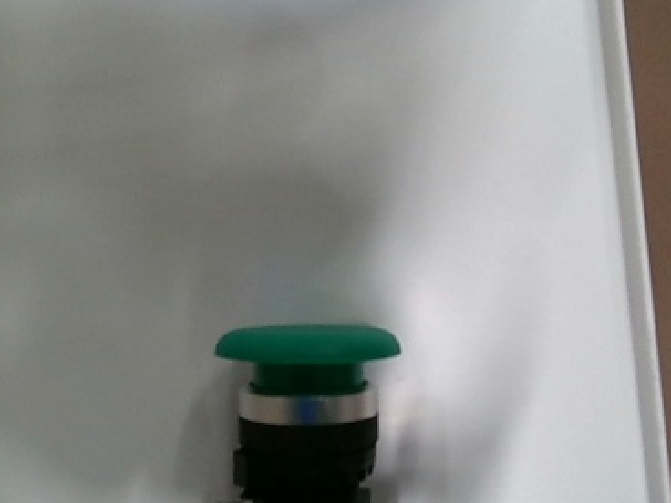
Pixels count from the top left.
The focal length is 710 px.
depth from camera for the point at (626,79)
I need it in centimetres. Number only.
17.7
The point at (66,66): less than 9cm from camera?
no
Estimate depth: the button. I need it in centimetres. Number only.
13.9
